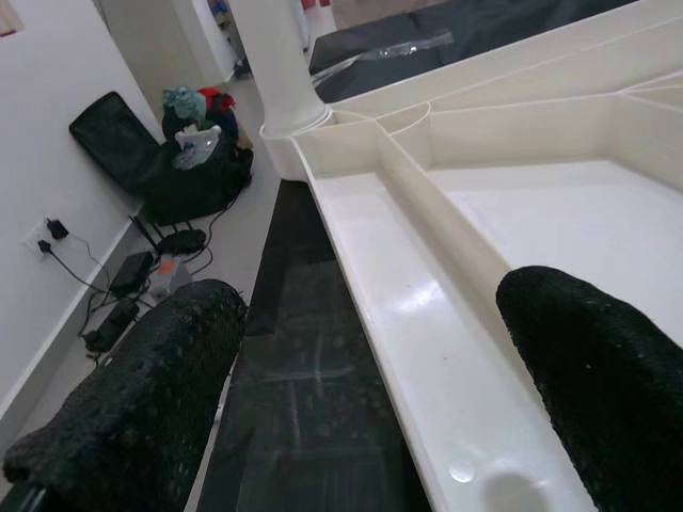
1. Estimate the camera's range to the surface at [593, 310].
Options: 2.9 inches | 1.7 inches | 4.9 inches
2.9 inches
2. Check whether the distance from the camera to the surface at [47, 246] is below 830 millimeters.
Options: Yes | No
No
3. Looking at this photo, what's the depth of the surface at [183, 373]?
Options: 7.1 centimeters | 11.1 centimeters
7.1 centimeters
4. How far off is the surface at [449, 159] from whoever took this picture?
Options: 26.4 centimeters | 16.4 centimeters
26.4 centimeters
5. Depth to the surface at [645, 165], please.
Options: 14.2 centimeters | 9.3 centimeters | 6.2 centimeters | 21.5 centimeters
21.5 centimeters
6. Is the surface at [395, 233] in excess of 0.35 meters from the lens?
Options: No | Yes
No
